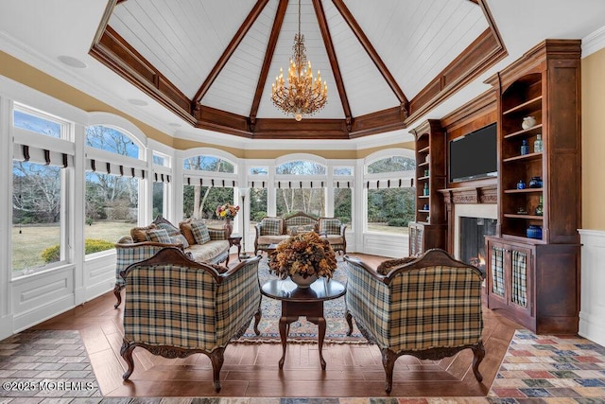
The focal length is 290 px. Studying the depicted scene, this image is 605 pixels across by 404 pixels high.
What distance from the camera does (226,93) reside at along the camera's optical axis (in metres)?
6.28

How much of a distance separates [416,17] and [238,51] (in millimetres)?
3201

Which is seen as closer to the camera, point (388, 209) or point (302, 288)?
point (302, 288)

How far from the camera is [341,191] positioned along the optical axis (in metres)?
7.85

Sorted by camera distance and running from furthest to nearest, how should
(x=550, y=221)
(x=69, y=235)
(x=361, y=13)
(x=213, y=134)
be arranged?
(x=213, y=134)
(x=361, y=13)
(x=69, y=235)
(x=550, y=221)

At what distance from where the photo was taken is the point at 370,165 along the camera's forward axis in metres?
7.60

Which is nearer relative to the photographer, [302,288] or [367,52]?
[302,288]

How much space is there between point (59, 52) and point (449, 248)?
6319mm

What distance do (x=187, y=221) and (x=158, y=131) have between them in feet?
6.44

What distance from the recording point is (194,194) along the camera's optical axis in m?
7.06

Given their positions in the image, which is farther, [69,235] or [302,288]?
[69,235]

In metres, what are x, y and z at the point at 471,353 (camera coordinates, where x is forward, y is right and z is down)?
(2.61, 1.52, 1.37)

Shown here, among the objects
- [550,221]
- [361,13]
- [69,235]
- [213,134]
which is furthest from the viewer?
[213,134]

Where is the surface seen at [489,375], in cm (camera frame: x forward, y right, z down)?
(229, 148, 137)

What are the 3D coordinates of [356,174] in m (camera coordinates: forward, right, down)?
(7.70, 1.45, -0.73)

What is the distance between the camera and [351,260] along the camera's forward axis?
267cm

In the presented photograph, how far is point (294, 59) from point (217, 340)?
216 inches

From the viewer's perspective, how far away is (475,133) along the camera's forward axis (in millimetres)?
4559

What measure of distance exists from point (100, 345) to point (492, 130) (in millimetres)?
5414

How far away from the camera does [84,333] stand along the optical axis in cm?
298

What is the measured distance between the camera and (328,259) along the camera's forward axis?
2.54 metres

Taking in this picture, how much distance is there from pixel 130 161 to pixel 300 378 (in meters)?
4.47

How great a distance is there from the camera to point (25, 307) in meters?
3.10
